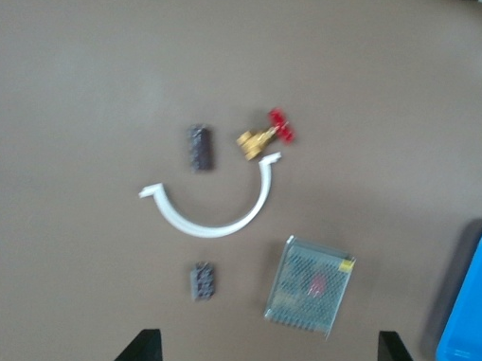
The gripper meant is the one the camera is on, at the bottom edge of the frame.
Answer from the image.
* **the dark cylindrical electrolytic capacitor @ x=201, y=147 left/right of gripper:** Left
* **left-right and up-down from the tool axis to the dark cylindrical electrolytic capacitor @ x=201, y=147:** Left 4.7 in, then up 4.8 in
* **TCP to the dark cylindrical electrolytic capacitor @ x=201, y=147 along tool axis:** 14.3 in
